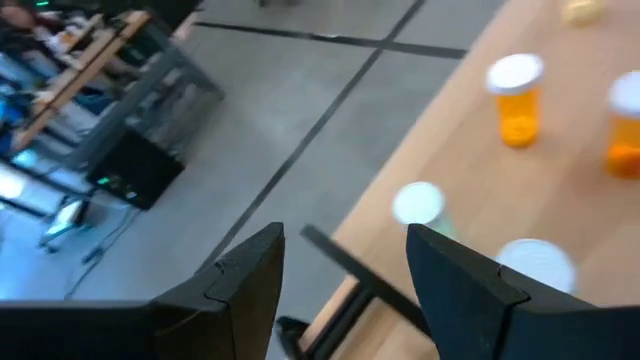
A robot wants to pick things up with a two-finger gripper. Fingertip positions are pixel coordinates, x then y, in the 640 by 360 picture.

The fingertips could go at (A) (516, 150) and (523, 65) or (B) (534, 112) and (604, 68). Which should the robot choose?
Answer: A

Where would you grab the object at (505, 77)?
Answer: [[477, 113], [564, 96]]

